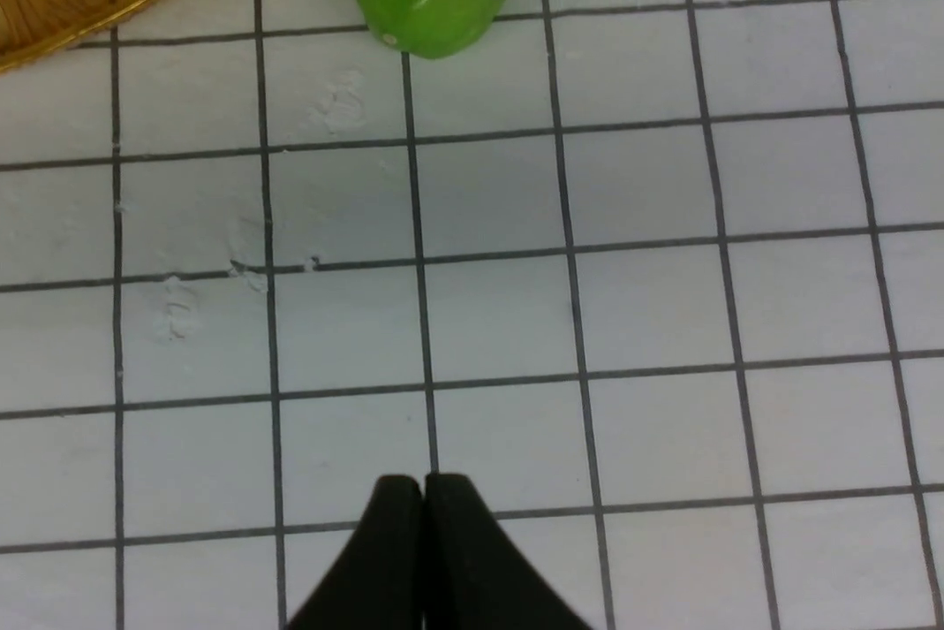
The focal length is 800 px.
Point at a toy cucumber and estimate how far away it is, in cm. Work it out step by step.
Position in the image: (427, 23)
Endpoints: (368, 26), (489, 26)
Size in pixels = 489 - 368 = 121 px
Physical size: about 3.8 cm
Depth = focal length * physical size / size in pixels = 800 * 3.8 / 121 = 25.1 cm
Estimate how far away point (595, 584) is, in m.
0.245
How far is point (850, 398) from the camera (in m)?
0.252
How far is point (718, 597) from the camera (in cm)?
24.4
